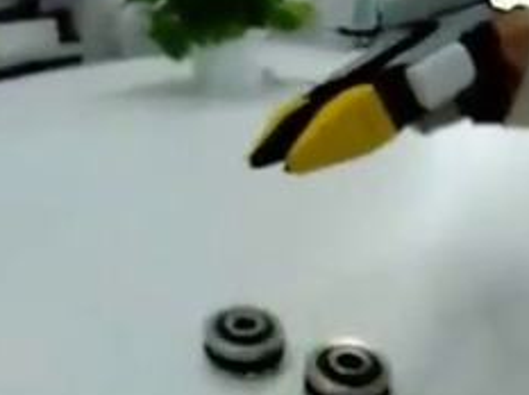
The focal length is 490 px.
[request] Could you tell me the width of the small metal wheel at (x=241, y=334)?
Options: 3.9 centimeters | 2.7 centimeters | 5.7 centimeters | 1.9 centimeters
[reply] 3.9 centimeters
